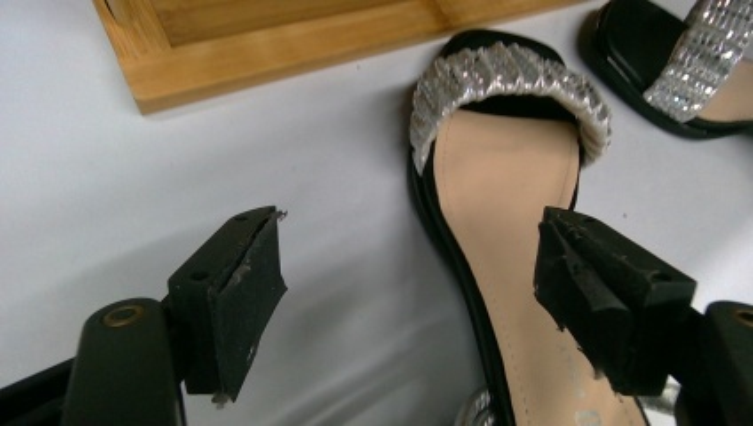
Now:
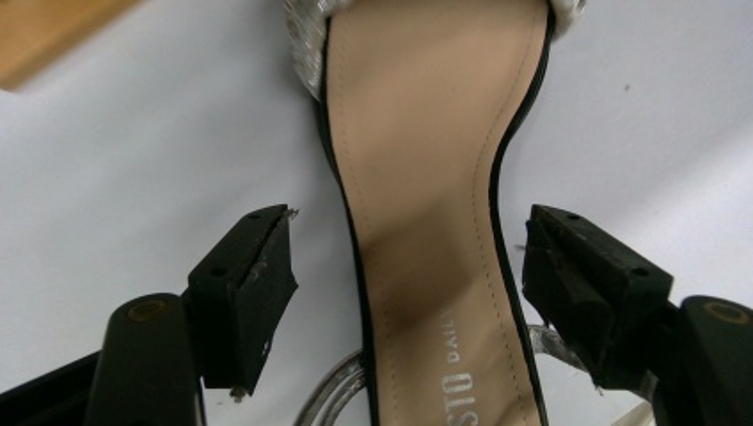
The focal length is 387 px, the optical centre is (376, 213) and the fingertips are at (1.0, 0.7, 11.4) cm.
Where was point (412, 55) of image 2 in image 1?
[494, 156]
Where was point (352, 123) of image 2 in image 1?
[454, 193]
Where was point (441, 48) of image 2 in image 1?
[512, 156]
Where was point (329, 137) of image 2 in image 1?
[436, 201]
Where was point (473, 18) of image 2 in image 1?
[530, 142]
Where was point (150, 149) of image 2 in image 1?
[254, 189]
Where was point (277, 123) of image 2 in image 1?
[375, 190]
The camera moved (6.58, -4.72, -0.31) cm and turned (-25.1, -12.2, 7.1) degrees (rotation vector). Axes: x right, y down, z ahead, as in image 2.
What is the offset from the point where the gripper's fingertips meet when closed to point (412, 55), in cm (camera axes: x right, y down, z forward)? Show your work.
Match in image 1: (494, 156)
Lens distortion: small
Corrected for the turn = (494, 156) rotated by (25.1, 12.2, -7.1) degrees = (607, -89)
Parallax in x = 607 - 412 = 195 px
Pixels from centre = 607 - 376 = 231 px
Depth = (focal length * move right - pixels from centre * move ahead) / parallax = (387 * 6.58 - 231 * (-0.31)) / 195 = (2546.46 - (-71.61)) / 195 = 2618.07 / 195 = 13.4 cm
Right of the camera = (x - centre x) * depth / focal length = (412 - 376) * 13.4 / 387 = 1.2 cm
Down from the camera = (y - centre y) * depth / focal length = (55 - 213) * 13.4 / 387 = -5.5 cm
From the fingertips = (right, down, depth) - fingertips = (1.2, -5.5, 13.4) - (1.0, 0.7, 11.4) = (0.2, -6.2, 2.0) cm
Between the fingers? no
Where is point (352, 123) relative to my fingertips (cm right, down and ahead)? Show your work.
Match in image 1: (454, 193)
Lens distortion: small
Corrected for the turn = (454, 193) rotated by (25.1, 12.2, -7.1) degrees = (549, -21)
Parallax in x = 549 - 352 = 197 px
Pixels from centre = 549 - 376 = 173 px
Depth = (focal length * move right - pixels from centre * move ahead) / parallax = (387 * 6.58 - 173 * (-0.31)) / 197 = (2546.46 - (-53.63)) / 197 = 2600.09 / 197 = 13.2 cm
Right of the camera = (x - centre x) * depth / focal length = (352 - 376) * 13.2 / 387 = -0.8 cm
Down from the camera = (y - centre y) * depth / focal length = (123 - 213) * 13.2 / 387 = -3.1 cm
From the fingertips = (right, down, depth) - fingertips = (-0.8, -3.1, 13.2) - (1.0, 0.7, 11.4) = (-1.8, -3.8, 1.8) cm
Between the fingers? no
